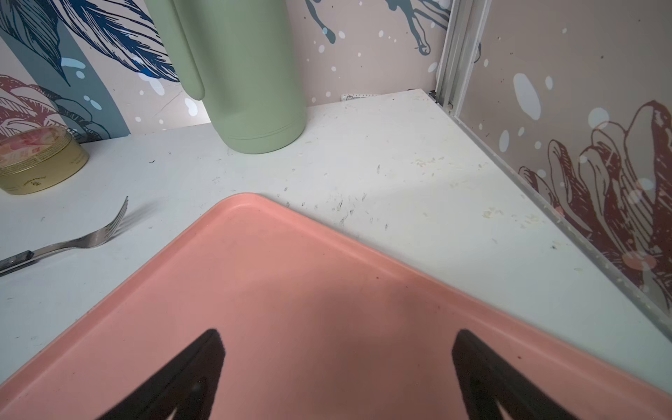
Measured along the approach axis, the fingertips are short of the pink tray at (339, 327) by 0.058 m.
Lining my fingers up with the silver fork takes a sideways move of 0.259 m to the left.
Measured along the approach axis, the fingertips are short of the silver fork by 0.148 m.
